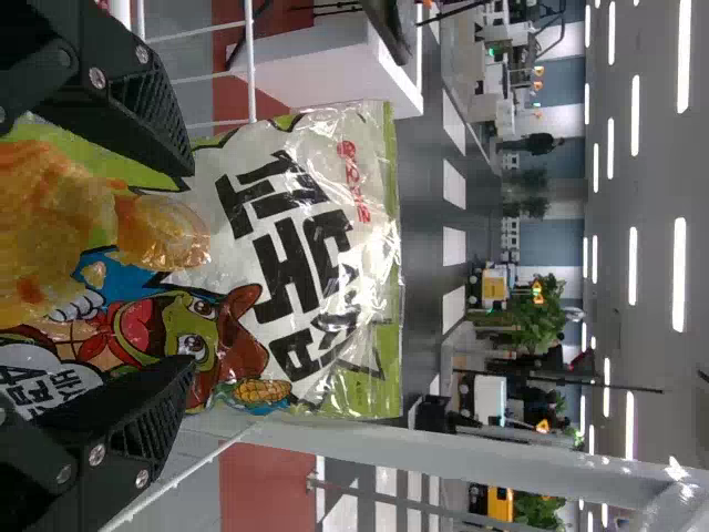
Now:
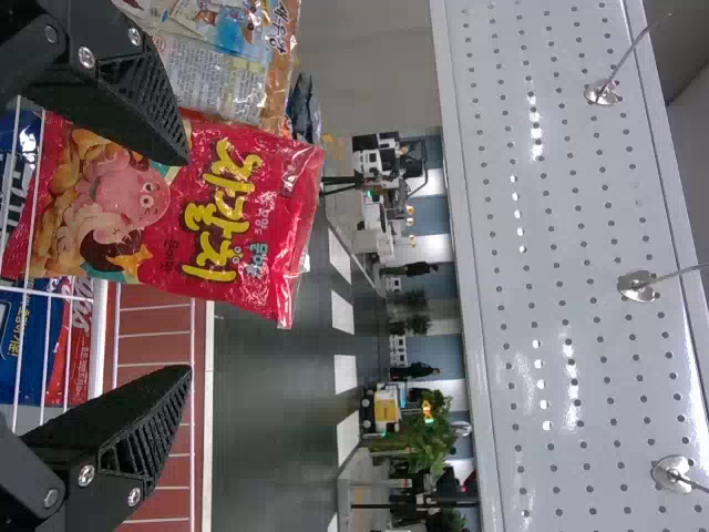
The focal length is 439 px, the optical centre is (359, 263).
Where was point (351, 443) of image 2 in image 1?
[456, 316]
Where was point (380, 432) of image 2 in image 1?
[486, 309]
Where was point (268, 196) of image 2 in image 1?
out of view
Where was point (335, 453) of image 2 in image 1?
[439, 322]
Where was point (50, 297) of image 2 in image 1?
out of view
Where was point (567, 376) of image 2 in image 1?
out of view
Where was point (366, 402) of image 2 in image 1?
[473, 279]
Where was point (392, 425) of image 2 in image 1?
[499, 302]
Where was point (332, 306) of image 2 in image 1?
[443, 177]
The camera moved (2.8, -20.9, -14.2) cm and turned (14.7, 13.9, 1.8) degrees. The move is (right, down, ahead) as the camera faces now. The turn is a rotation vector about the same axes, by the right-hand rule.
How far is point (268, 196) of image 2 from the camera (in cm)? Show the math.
Same point in image 1: out of view, so can't triangulate
Estimated depth ≈ 40.0 cm
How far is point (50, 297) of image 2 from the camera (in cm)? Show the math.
Same point in image 1: out of view, so can't triangulate
Estimated depth ≈ 38.0 cm
